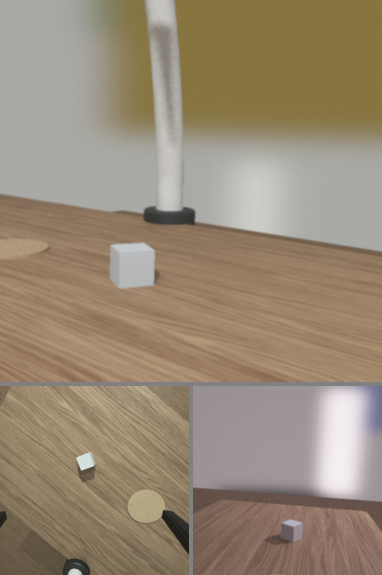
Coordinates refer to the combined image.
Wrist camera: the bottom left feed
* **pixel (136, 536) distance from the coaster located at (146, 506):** 0.100 m
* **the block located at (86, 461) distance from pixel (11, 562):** 1.927 m
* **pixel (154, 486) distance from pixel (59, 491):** 0.265 m
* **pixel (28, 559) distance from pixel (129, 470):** 1.776 m
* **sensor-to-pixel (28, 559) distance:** 1.694 m
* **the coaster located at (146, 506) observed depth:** 0.424 m
